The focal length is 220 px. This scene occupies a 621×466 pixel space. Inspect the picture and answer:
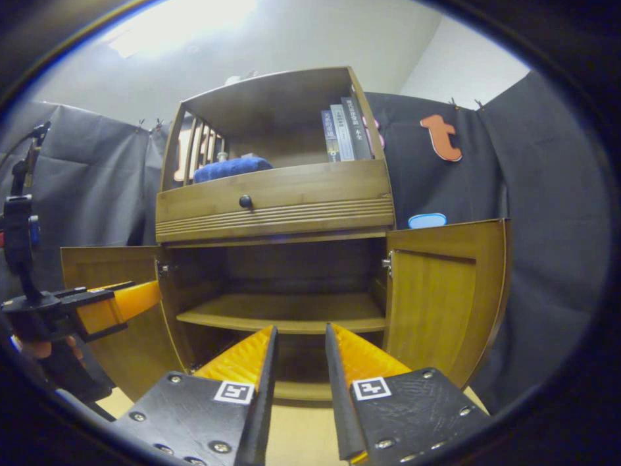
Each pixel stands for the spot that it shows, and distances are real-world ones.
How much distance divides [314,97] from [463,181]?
2.369 ft

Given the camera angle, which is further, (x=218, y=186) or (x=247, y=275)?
(x=247, y=275)

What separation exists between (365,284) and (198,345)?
57.4 cm

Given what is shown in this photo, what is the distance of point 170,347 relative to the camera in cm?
36.6

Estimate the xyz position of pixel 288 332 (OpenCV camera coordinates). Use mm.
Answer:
(-44, 238, 396)

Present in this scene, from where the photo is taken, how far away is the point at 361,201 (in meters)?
0.371

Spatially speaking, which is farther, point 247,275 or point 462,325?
point 247,275

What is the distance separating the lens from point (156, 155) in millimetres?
818

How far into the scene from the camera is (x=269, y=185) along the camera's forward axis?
39.8 centimetres

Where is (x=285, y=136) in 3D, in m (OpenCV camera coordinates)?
(-0.096, -0.442, 0.763)

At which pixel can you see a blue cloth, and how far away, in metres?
[230, 167], 0.438 metres

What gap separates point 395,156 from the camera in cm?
79.2

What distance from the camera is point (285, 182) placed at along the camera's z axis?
0.395 meters

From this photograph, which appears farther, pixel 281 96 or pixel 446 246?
pixel 281 96

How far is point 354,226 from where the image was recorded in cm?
36.3

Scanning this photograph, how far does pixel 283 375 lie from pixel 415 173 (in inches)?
39.07

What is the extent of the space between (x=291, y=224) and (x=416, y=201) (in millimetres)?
623

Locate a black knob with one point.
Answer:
(246, 201)

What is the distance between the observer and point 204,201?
41.0cm

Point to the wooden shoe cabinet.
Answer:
(273, 201)
